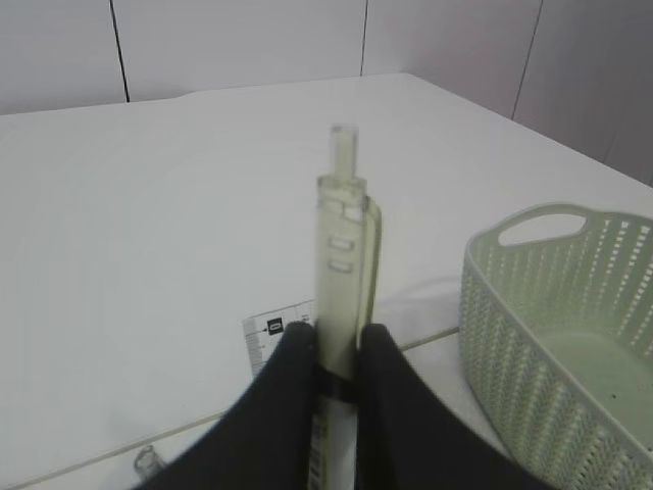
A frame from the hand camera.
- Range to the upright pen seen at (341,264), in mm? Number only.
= 107
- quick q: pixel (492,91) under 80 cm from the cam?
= no
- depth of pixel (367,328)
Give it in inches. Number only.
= 4.5
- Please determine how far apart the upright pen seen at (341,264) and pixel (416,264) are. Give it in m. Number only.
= 0.331
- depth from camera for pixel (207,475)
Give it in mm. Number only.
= 64
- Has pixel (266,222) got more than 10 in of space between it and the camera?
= yes
